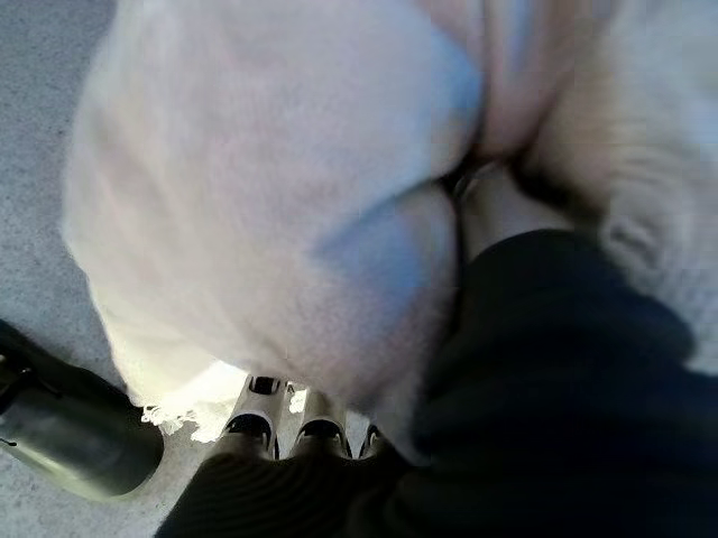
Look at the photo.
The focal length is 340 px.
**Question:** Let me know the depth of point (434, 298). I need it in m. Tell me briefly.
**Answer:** 0.071m.

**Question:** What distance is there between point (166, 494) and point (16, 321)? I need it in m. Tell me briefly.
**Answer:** approx 0.180m

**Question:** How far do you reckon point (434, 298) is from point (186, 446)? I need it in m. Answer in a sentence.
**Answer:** I'd say 0.295m.

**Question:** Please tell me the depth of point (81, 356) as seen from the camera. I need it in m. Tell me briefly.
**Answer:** About 0.271m.

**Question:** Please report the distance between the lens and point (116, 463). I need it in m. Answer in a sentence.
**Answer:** That's 0.252m.

